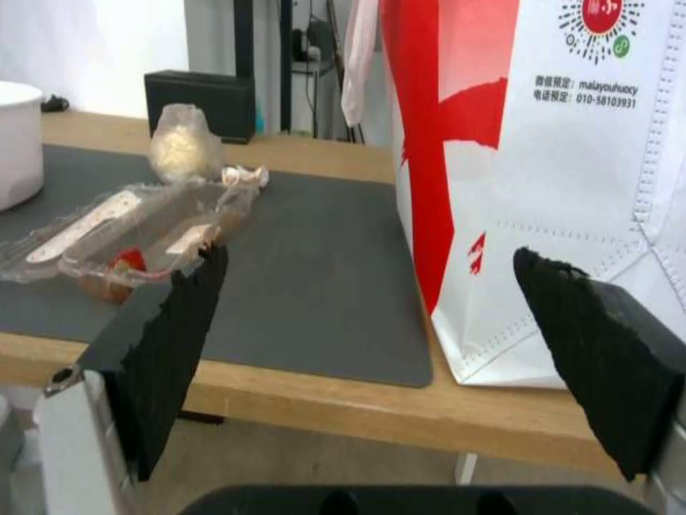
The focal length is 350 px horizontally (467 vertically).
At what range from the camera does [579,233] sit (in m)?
0.228

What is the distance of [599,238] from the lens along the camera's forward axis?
0.228m

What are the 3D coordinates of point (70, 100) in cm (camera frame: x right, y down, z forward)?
(-69.4, -30.0, 88.7)

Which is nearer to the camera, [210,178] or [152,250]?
[152,250]

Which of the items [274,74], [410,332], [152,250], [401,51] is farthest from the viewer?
[274,74]

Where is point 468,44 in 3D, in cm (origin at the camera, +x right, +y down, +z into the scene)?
(7.9, -10.0, 21.8)

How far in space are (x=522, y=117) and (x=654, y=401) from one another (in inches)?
6.70

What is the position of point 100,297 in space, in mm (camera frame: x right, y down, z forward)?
(-215, 27, 309)

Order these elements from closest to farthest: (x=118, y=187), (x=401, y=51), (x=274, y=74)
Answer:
1. (x=401, y=51)
2. (x=118, y=187)
3. (x=274, y=74)

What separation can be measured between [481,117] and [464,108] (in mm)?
13

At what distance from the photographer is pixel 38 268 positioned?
32.5cm

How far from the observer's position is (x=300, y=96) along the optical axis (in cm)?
188.5

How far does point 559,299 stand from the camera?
4.05 inches

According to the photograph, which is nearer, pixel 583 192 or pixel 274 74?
pixel 583 192

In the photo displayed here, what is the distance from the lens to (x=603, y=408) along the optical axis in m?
0.088

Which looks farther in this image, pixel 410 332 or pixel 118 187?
pixel 118 187

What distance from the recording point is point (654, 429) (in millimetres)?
75

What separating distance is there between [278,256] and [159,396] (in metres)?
0.315

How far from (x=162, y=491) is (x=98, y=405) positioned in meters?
1.161

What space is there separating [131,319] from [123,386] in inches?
0.62

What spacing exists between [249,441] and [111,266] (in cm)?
96.6

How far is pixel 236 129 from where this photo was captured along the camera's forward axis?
2.403 ft

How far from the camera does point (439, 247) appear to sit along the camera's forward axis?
0.871 feet
